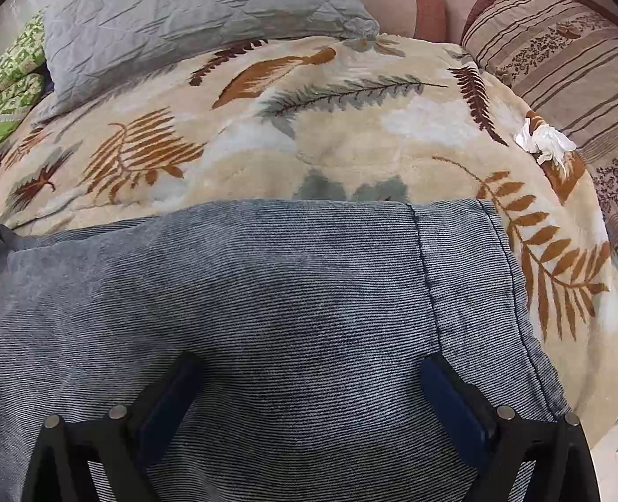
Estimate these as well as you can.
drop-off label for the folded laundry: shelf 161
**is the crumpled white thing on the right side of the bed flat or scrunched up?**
Scrunched up.

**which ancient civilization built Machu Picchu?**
The Inca built Machu Picchu in the 15th century.

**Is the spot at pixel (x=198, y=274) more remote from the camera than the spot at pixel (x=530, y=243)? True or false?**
false

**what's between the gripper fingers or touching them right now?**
Looks like grey-blue denim fabric.

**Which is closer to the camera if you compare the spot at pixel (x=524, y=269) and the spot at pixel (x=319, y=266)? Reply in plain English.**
Going with the spot at pixel (x=319, y=266).

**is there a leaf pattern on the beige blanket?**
Yes, there is.

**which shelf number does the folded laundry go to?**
It goes to shelf 161.

